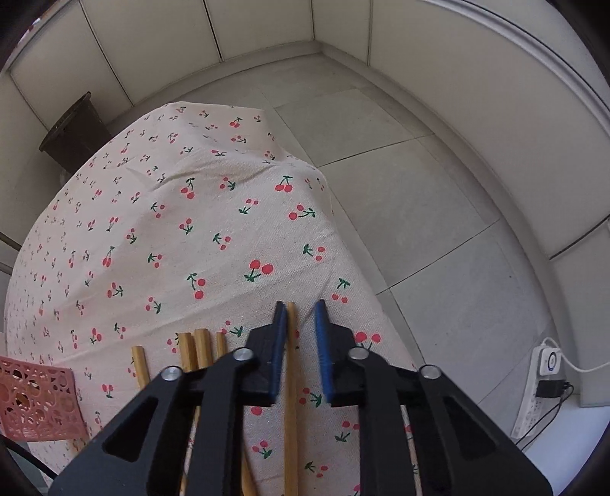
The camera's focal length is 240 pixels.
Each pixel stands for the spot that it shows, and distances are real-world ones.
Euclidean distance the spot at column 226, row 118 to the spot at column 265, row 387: 11.0in
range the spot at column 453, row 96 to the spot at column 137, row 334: 25.7in
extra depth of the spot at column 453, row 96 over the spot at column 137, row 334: 9.2in
